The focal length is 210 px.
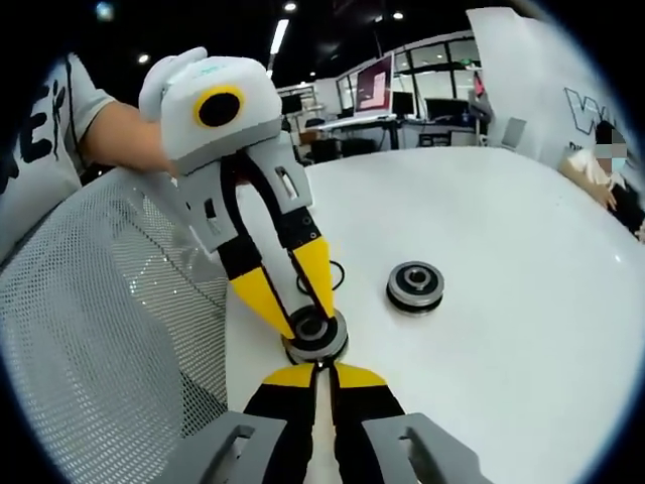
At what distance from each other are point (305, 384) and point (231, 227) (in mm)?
93

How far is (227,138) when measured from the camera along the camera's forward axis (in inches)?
3.68

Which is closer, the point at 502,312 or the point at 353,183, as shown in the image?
the point at 502,312

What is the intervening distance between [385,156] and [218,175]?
535mm

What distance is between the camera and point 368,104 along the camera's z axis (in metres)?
0.642

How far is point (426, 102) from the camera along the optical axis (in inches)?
87.30

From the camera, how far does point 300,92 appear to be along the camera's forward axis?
3.562 m

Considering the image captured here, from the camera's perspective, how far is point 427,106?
222.8 cm

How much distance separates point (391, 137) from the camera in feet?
2.352

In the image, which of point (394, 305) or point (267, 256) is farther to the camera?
point (267, 256)

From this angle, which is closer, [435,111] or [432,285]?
[432,285]

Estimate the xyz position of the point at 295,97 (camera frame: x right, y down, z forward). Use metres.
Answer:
(-0.427, -2.403, 2.523)

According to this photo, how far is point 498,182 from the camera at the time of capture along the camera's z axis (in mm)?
320

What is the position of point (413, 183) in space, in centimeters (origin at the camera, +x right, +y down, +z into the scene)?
(16.0, -13.3, 34.2)

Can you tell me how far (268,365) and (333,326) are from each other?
0.175ft

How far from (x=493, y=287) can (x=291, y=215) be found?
0.562ft

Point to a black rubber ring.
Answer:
(343, 276)

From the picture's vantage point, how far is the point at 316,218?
284 millimetres
